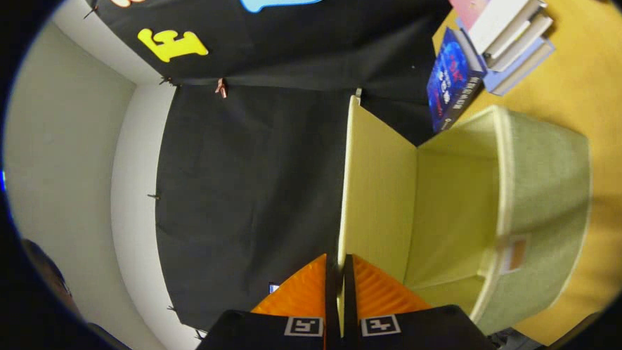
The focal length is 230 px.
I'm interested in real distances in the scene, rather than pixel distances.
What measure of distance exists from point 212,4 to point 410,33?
2.258 feet

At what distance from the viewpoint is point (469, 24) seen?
223 mm

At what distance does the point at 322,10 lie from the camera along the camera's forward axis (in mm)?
537

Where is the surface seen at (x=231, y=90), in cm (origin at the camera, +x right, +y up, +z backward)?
(-46.3, 53.2, -116.6)

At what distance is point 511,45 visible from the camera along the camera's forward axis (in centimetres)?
17.2

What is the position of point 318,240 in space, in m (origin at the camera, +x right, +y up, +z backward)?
(0.026, -0.354, -1.044)

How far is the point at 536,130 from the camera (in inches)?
4.93

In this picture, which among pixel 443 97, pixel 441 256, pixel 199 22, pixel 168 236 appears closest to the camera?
pixel 441 256

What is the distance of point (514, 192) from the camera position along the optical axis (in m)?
0.12

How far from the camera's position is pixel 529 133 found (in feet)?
0.41

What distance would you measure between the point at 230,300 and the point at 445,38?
1652mm

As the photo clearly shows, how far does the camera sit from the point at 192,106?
122.6 centimetres

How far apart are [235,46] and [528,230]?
1.07 m

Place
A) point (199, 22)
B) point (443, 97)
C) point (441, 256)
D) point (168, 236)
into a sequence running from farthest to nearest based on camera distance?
point (168, 236) > point (199, 22) > point (443, 97) > point (441, 256)

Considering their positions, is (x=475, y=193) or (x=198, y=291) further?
(x=198, y=291)

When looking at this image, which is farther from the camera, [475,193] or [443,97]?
[443,97]

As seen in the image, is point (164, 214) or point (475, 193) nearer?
point (475, 193)

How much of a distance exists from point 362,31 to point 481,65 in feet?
1.66

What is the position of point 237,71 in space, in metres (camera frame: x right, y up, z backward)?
(-0.394, 0.589, -1.021)

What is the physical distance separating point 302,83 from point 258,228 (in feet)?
2.75

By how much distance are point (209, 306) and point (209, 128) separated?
129.7cm

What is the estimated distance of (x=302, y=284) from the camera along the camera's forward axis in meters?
0.10

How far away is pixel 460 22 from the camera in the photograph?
30.9cm
